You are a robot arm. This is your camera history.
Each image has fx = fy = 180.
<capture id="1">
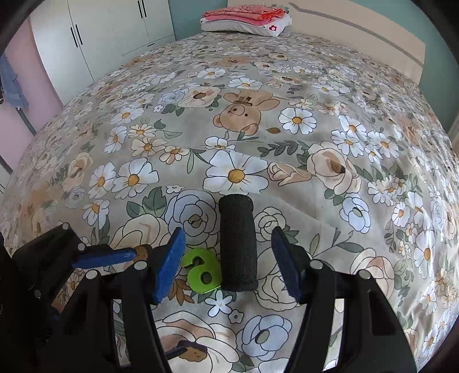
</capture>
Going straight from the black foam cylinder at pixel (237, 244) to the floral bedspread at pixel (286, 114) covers 23.2 centimetres.
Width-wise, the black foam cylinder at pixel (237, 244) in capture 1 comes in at 3.1 centimetres.
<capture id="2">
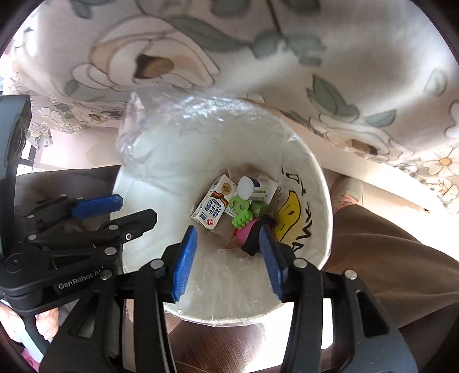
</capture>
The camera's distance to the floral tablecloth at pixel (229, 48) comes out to 5.0 centimetres.
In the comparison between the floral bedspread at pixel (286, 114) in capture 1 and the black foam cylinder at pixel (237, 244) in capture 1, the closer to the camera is the black foam cylinder.
